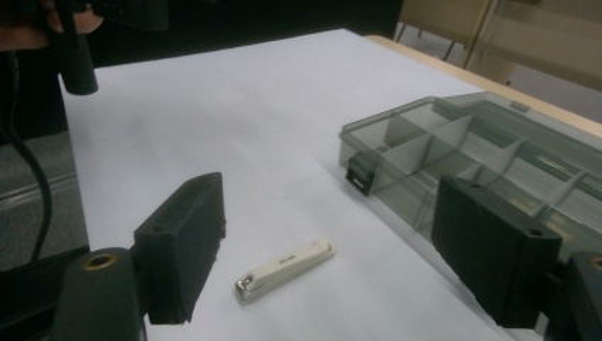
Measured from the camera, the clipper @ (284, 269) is 19.9 centimeters away.
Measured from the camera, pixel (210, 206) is 8.4 centimeters away.
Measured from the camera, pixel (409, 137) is 28.9 centimeters away.
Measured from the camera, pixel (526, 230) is 6.5 centimeters away.
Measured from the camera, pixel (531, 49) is 134.0 centimeters away.
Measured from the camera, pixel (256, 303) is 18.9 centimeters away.
